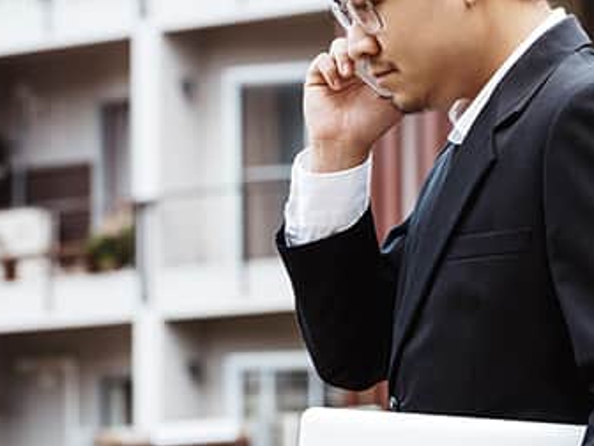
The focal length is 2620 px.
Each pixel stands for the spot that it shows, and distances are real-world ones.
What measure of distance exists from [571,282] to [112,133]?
20168 millimetres

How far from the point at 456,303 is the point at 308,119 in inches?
15.4

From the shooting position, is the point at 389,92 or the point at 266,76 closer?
the point at 389,92

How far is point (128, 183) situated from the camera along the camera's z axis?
22.7 meters

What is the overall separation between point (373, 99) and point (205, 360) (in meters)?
18.6

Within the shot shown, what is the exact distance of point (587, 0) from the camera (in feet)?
64.3

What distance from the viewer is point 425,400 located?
2.83 meters

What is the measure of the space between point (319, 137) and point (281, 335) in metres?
18.3

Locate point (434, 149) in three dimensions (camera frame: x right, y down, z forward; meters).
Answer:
(1.03, -0.55, 19.65)

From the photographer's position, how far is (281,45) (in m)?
21.4

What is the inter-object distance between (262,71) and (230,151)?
2.63 ft

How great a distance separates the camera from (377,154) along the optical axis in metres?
19.7

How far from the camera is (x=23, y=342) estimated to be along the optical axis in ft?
75.6

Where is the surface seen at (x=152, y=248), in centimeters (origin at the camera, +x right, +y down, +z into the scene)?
(-118, 21, 2144)

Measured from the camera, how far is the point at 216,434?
1267 cm

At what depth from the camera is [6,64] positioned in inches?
907

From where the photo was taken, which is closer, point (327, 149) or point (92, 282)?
point (327, 149)

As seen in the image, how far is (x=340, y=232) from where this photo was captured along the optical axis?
308 centimetres

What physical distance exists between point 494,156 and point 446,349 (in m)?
0.21

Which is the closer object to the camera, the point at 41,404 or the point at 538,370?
the point at 538,370

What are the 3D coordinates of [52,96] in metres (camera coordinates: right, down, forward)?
(-2.15, -1.11, 22.92)
